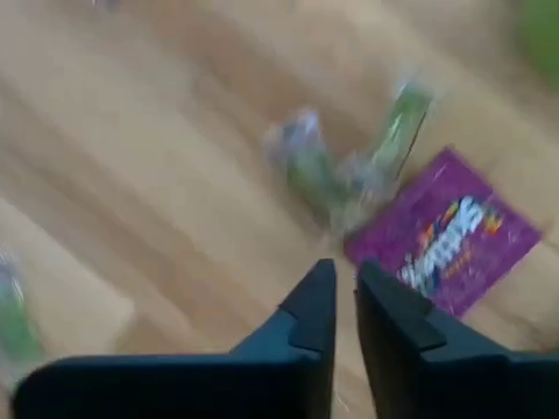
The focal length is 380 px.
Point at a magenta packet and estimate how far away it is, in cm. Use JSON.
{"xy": [446, 246], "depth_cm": 20.6}
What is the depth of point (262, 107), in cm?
21.4
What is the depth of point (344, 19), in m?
0.211
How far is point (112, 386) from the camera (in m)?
0.035
